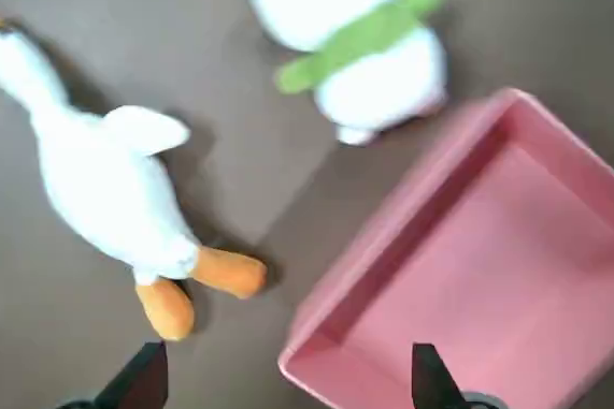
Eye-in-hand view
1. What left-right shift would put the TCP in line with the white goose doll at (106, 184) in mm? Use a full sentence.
The left-right offset of the white goose doll at (106, 184) with respect to the end effector is 174 millimeters left.
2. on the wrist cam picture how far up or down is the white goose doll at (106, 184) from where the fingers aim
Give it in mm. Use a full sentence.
The TCP, moving up or down in the tool frame to center on the white goose doll at (106, 184), needs to go 46 millimeters up.
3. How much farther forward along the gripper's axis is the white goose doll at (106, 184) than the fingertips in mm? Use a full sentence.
The approach depth from the fingertips to the white goose doll at (106, 184) is about 212 millimeters.
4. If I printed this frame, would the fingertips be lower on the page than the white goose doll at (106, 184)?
Yes.
